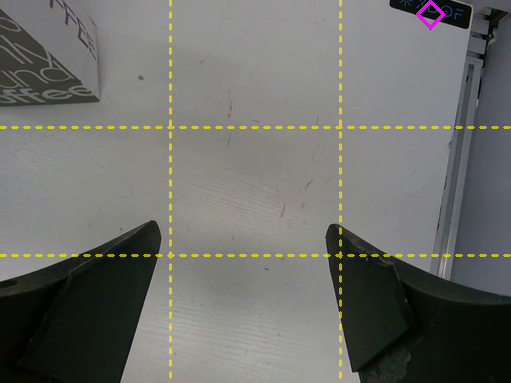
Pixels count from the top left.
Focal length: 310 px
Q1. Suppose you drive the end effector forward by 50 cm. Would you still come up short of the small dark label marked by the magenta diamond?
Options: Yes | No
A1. No

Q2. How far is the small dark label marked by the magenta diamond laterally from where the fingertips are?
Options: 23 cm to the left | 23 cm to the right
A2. 23 cm to the right

